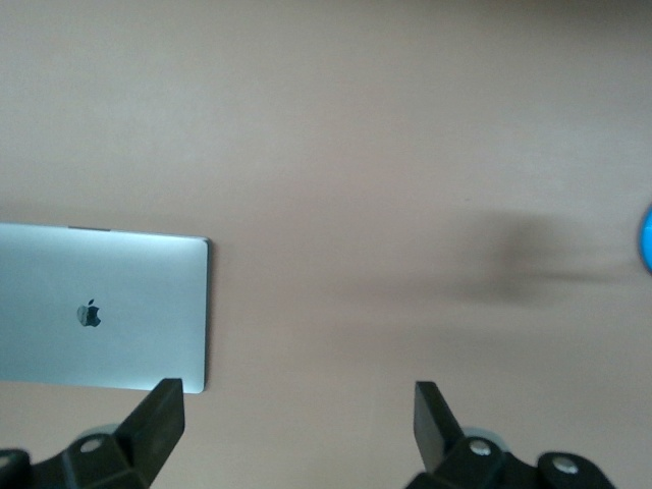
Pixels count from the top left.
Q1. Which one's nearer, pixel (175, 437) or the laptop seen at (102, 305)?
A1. pixel (175, 437)

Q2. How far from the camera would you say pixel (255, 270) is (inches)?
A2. 20.3 in

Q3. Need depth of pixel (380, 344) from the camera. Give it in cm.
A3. 53.6 cm

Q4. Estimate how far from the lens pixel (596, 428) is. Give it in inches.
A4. 22.2 in

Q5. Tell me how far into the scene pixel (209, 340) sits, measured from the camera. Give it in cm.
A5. 52.8 cm

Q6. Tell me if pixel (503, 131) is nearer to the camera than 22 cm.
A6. no

